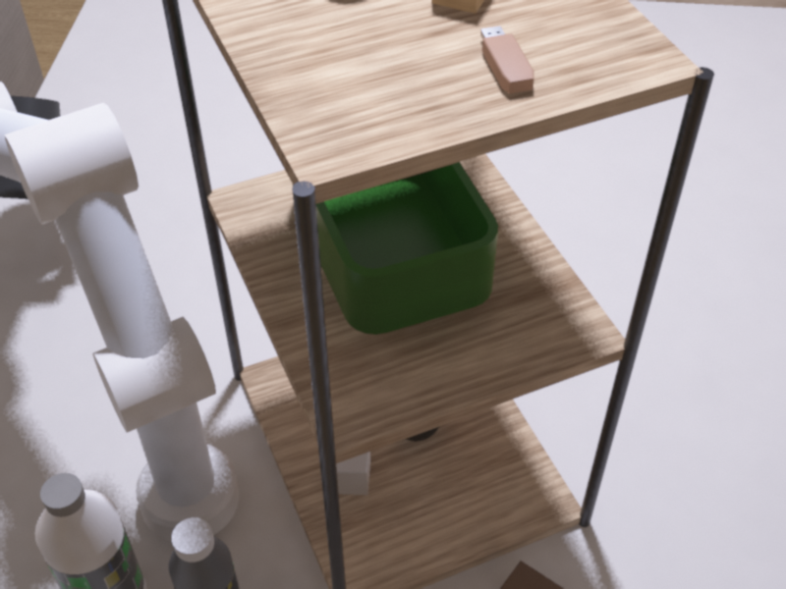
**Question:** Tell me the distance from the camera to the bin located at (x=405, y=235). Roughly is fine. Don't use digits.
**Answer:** eighty-three centimetres

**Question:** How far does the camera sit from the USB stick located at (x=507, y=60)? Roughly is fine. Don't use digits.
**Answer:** fifty-seven centimetres

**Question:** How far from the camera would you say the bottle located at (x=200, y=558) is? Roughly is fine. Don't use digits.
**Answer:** seventy-eight centimetres

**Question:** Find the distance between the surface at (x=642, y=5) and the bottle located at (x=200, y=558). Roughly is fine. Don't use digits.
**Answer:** one hundred eight centimetres

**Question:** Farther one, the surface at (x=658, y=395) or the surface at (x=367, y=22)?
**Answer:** the surface at (x=658, y=395)

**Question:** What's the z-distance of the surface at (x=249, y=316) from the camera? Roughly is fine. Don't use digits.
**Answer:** one hundred eleven centimetres

